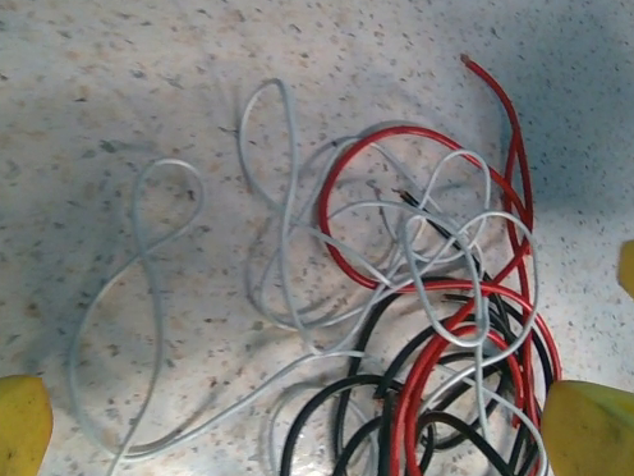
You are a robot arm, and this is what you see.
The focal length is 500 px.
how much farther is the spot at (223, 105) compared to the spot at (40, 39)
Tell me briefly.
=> Depth difference is 1.1 inches.
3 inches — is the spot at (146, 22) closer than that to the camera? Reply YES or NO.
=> NO
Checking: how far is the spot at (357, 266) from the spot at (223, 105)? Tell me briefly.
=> About 3.0 inches, straight-line.
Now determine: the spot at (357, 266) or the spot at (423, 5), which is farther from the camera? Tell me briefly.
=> The spot at (423, 5), it's more distant.
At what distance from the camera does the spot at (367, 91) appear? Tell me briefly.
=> The camera is 7.8 inches from the spot at (367, 91).
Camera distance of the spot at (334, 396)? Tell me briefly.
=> Its depth is about 7.0 inches.
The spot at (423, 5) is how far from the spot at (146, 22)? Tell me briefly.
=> It comes to 4.9 inches.
